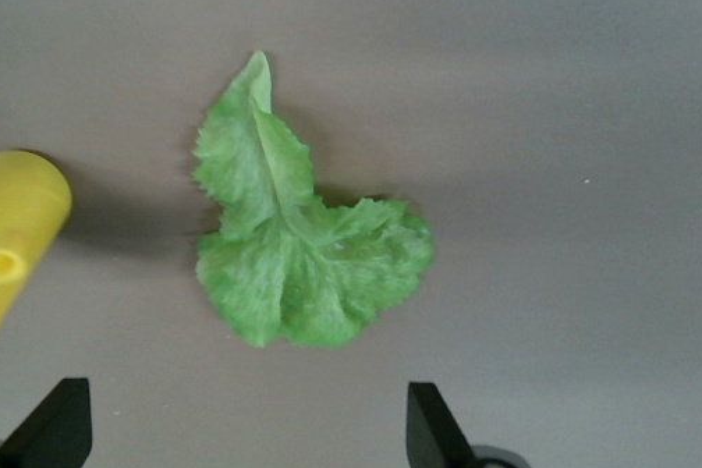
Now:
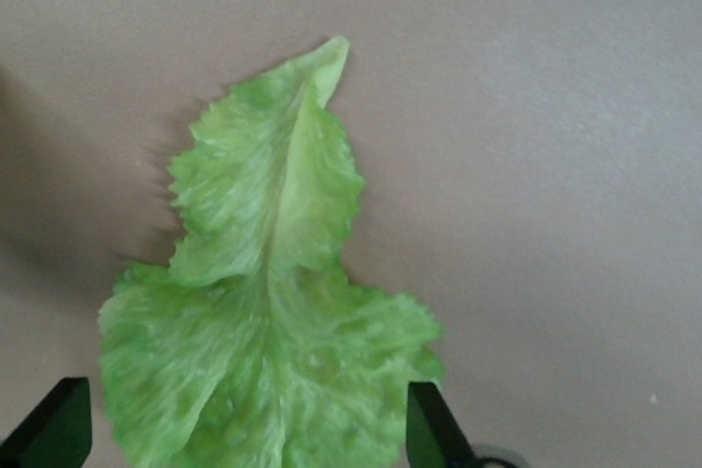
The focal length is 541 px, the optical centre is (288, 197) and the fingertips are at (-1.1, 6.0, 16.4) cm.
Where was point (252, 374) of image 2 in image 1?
[302, 270]
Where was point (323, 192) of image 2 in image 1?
[290, 158]
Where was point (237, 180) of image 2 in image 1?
[237, 167]
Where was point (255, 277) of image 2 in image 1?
[277, 216]
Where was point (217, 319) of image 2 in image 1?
[265, 249]
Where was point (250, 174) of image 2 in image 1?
[243, 159]
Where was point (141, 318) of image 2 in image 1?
[220, 267]
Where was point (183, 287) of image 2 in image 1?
[235, 240]
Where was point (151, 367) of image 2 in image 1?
[238, 291]
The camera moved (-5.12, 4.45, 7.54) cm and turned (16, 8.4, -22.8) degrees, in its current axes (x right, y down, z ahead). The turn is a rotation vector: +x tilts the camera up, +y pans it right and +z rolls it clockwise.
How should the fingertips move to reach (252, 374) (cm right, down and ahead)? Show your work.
Same point in image 1: (302, 270)
Lens distortion: small
Corrected for the turn = (302, 270) rotated by (-16, -8.4, 22.8) degrees = (158, 415)
Disparity in x = 158 - 252 = -94 px
Pixels from centre = 158 - 288 = -130 px
Depth = (focal length × move right - pixels from centre × move ahead) / disparity = (541 × (-5.12) - (-130) × 7.54) / (-94) = (-2769.92 - (-980.2)) / (-94) = -1789.72 / (-94) = 19.0 cm
Right of the camera = (x - centre x) × depth / focal length = (252 - 288) × 19.0 / 541 = -1.3 cm
Down from the camera = (y - centre y) × depth / focal length = (374 - 197) × 19.0 / 541 = 6.2 cm
From the fingertips = (right, down, depth) - fingertips = (-1.3, 6.2, 19.0) - (-1.1, 6.0, 16.4) = (-0.2, 0.2, 2.6) cm
Would the fingertips close on that exact spot? no
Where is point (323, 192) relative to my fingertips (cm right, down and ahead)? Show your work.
Same point in image 1: (290, 158)
Lens distortion: small
Corrected for the turn = (290, 158) rotated by (-16, -8.4, 22.8) degrees = (196, 295)
Disparity in x = 196 - 323 = -127 px
Pixels from centre = 196 - 288 = -92 px
Depth = (focal length × move right - pixels from centre × move ahead) / disparity = (541 × (-5.12) - (-92) × 7.54) / (-127) = (-2769.92 - (-693.68)) / (-127) = -2076.24 / (-127) = 16.3 cm
Right of the camera = (x - centre x) × depth / focal length = (323 - 288) × 16.3 / 541 = 1.1 cm
Down from the camera = (y - centre y) × depth / focal length = (192 - 197) × 16.3 / 541 = -0.2 cm
From the fingertips = (right, down, depth) - fingertips = (1.1, -0.2, 16.3) - (-1.1, 6.0, 16.4) = (2.2, -6.2, -0.1) cm
Would the fingertips close on that exact spot? no
